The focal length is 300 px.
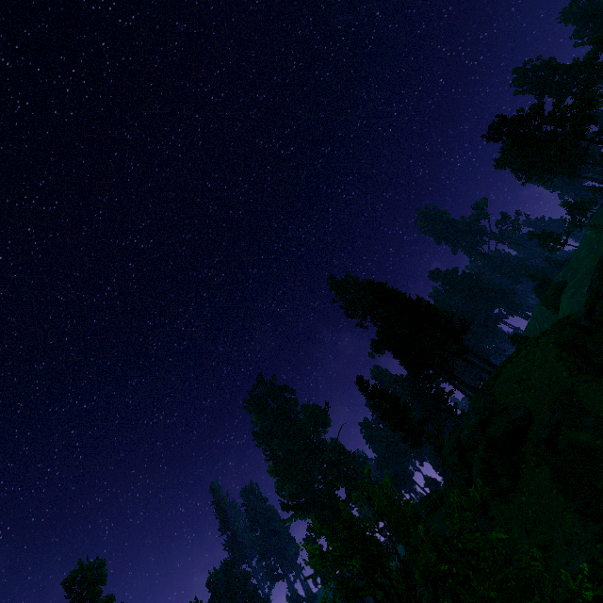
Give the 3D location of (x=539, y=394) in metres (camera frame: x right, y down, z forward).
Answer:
(15.69, 6.12, 19.89)

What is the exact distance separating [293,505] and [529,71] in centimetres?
11969

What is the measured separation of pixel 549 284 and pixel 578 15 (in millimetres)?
72969

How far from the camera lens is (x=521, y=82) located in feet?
242

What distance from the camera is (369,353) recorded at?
6512 centimetres

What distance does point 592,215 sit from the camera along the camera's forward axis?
77.8 metres

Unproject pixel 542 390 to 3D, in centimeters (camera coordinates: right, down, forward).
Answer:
(1583, 586, 1983)

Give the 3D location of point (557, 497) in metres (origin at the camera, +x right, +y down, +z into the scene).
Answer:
(14.89, 11.38, 17.55)

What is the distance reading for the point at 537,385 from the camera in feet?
66.5

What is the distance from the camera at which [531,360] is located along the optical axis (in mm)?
21547

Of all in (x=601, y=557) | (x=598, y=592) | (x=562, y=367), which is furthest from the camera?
(x=562, y=367)

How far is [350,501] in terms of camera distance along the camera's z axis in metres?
75.1

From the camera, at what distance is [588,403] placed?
17156mm

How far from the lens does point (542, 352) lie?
2128 cm

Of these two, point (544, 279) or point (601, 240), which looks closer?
point (601, 240)

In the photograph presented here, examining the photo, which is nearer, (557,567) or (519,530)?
(557,567)

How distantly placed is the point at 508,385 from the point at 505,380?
0.68 metres

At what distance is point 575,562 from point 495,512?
9433mm

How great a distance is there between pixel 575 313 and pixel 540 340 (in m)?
3.07

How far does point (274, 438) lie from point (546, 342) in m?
67.8

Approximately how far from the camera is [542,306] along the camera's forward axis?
224ft

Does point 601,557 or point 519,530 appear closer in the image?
point 601,557

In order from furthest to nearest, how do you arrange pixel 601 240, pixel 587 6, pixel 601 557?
pixel 587 6 > pixel 601 240 > pixel 601 557
